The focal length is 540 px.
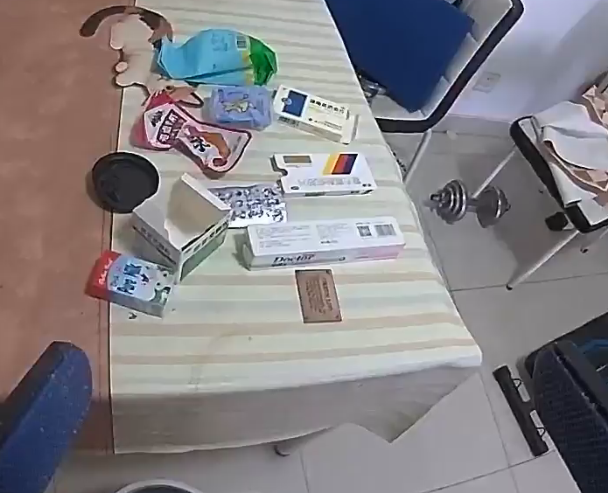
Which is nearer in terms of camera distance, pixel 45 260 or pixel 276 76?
pixel 45 260

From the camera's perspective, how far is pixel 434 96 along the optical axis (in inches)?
51.53

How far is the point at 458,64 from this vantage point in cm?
121.5

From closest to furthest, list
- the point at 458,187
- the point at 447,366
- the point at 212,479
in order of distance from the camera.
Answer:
the point at 447,366, the point at 212,479, the point at 458,187

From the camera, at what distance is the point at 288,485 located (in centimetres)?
111.9

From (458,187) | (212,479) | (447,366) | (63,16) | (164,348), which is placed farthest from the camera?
(458,187)

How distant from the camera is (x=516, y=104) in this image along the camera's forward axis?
1924mm

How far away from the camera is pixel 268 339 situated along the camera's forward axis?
0.576 meters

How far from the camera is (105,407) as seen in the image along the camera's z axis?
508 millimetres

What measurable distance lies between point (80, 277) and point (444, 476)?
3.448 feet

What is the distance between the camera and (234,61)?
79.8 cm

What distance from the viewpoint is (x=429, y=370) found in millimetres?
624

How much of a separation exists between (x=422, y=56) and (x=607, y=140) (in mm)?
668

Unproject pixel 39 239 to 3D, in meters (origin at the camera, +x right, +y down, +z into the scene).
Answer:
(-0.296, -0.002, 0.555)

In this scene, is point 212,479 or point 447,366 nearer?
point 447,366

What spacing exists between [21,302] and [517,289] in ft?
5.000

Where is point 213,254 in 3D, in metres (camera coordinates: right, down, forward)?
(-0.103, 0.010, 0.615)

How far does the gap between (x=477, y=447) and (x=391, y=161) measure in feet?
2.948

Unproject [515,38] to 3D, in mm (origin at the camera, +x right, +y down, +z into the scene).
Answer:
(712, -681, 1612)

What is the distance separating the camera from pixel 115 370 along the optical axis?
507 millimetres

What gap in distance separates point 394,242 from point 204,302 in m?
0.266

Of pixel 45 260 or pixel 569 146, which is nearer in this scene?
pixel 45 260

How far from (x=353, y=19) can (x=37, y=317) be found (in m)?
1.120
